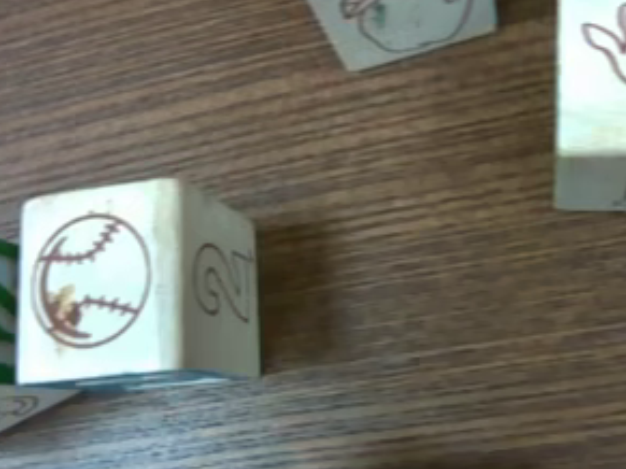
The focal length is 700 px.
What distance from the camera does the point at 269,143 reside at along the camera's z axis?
0.471 ft

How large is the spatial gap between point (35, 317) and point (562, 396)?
86 mm

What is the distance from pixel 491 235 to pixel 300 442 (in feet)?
0.168

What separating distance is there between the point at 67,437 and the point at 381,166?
8.1 centimetres

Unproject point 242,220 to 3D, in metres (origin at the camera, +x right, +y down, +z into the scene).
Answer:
(-0.013, -0.002, 0.133)

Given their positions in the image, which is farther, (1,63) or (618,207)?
(1,63)

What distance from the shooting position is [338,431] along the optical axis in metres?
0.125

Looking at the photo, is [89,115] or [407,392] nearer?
[407,392]

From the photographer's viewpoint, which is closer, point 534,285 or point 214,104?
point 534,285

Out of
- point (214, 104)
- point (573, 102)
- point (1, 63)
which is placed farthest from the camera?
point (1, 63)

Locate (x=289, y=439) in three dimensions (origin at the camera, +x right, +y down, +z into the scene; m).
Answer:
(-0.004, 0.038, 0.128)

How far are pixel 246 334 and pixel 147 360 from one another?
0.024m

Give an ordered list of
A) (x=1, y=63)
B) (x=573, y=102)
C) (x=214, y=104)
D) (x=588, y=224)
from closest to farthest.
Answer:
(x=573, y=102), (x=588, y=224), (x=214, y=104), (x=1, y=63)

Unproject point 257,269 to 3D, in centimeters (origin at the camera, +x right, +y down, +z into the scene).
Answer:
(-1.0, 0.7, 13.7)

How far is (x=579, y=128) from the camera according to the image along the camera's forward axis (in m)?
0.094

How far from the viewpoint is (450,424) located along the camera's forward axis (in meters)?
0.119

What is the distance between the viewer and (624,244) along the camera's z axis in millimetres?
116

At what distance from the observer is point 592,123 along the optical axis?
0.094 metres

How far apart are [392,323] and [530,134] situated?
0.043 meters

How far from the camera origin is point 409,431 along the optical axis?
0.121 metres

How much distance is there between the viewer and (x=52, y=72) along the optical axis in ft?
0.543

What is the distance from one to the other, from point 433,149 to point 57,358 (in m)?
0.074

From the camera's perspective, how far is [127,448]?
0.451 feet
